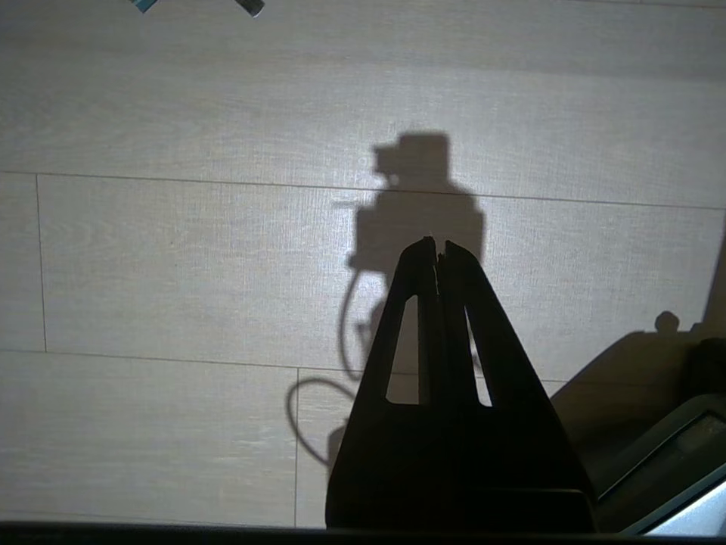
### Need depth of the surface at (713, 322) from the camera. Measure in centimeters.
It's about 50.9 centimeters away.

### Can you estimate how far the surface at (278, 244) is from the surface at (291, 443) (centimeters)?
About 22.6 centimeters.

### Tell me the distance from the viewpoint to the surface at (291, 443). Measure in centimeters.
Estimated at 56.6 centimeters.

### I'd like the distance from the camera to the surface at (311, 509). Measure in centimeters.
Roughly 57.8 centimeters from the viewpoint.

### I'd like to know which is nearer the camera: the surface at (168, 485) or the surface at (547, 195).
The surface at (547, 195), by the look of it.

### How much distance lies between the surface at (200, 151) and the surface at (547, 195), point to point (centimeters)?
It's about 36.5 centimeters.

